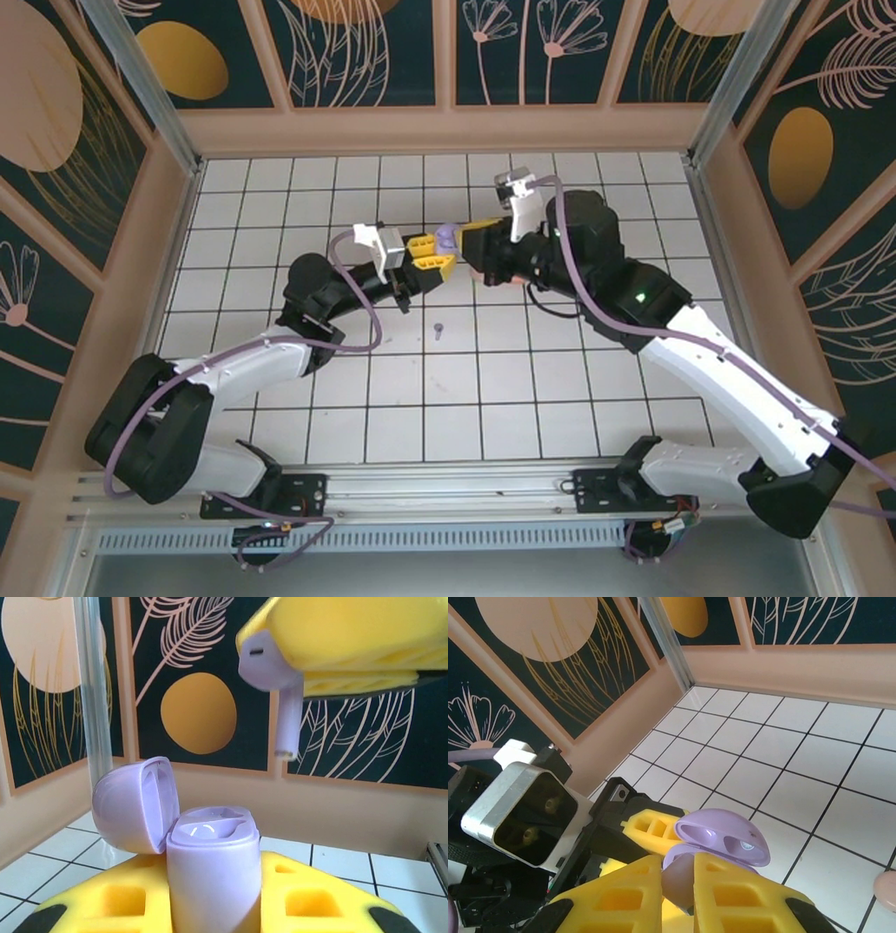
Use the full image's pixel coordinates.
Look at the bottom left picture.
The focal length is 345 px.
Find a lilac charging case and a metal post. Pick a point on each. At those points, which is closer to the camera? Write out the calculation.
Lilac charging case: pixel (213, 867), depth ≈ 6.9 cm
Metal post: pixel (93, 663), depth ≈ 78.0 cm
Compare the depths: 6.9 < 78.0
Closer: lilac charging case
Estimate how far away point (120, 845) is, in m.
0.080
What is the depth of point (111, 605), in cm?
75.0
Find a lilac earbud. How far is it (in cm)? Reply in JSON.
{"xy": [271, 676], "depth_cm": 8.3}
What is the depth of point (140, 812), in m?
0.074
